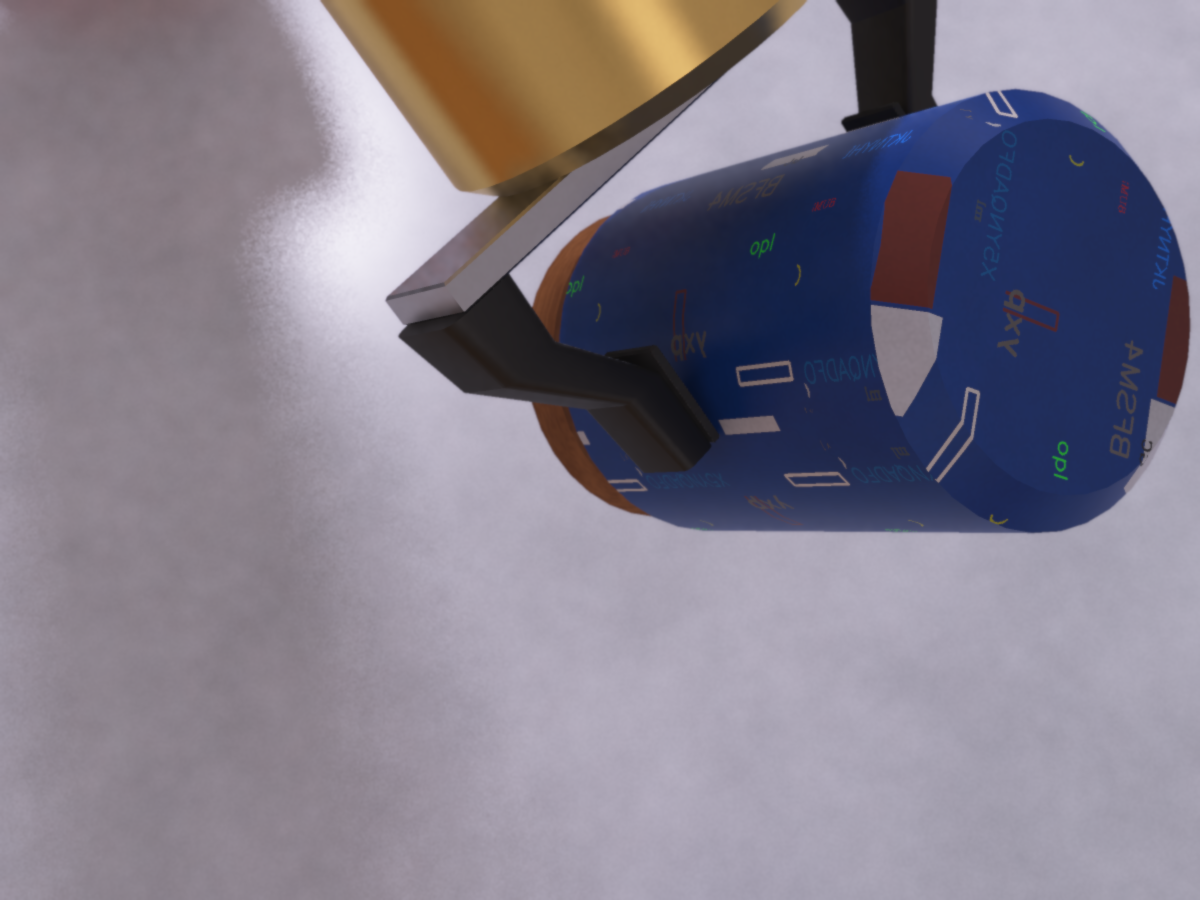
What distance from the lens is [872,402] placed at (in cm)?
26.6

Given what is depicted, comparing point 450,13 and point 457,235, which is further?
point 457,235

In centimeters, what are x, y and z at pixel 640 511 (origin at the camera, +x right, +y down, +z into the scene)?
(0.8, 1.3, 36.2)

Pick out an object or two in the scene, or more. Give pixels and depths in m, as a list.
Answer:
- jar (892, 327): 0.261 m

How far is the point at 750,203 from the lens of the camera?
0.30 m

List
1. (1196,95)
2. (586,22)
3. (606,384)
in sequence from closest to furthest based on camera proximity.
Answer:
(586,22)
(606,384)
(1196,95)

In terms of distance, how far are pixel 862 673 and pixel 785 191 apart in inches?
9.46

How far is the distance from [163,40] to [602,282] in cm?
35.7

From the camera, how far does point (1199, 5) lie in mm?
635

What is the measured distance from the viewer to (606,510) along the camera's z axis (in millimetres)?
528

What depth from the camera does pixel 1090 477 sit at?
278 millimetres

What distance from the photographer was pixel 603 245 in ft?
1.10

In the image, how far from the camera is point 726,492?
31.5 centimetres

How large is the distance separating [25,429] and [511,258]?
12.42 inches

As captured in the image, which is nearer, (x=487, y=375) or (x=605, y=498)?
(x=487, y=375)

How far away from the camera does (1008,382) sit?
269 millimetres

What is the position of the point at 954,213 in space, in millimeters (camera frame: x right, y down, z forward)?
(54, -36, 264)

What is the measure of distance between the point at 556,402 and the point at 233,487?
261mm
